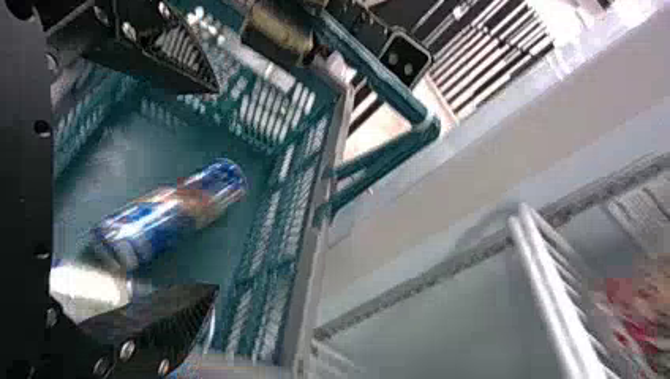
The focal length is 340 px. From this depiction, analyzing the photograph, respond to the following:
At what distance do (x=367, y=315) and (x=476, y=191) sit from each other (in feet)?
0.615

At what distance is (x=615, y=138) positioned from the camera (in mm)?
216

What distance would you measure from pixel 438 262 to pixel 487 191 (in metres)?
0.083

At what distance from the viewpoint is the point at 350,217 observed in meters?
0.322

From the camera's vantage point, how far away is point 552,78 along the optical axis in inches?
8.34

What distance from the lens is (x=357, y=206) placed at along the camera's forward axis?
1.056 ft

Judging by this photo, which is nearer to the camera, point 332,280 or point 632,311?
point 632,311

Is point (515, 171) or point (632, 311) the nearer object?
point (632, 311)

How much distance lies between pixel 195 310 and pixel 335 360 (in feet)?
1.009

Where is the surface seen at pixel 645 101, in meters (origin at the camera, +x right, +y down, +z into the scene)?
(0.181, -0.051, 0.202)

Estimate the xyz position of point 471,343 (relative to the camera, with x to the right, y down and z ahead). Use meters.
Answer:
(0.142, 0.168, 0.368)

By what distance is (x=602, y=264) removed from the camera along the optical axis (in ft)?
0.909

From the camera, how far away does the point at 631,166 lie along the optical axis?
8.85 inches

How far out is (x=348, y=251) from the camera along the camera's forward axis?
0.321 meters

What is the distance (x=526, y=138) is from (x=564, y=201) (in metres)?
0.061

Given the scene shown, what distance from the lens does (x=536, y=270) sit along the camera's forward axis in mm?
194

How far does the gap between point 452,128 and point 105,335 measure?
0.255 m

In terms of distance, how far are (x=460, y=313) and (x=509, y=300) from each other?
0.158ft

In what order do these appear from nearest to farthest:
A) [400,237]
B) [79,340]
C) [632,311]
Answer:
[79,340]
[632,311]
[400,237]

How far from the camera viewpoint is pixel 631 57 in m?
0.192

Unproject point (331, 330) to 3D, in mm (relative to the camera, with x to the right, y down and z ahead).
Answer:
(-11, 166, 396)

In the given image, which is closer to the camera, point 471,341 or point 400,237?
point 400,237

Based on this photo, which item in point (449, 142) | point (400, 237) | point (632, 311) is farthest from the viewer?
point (400, 237)
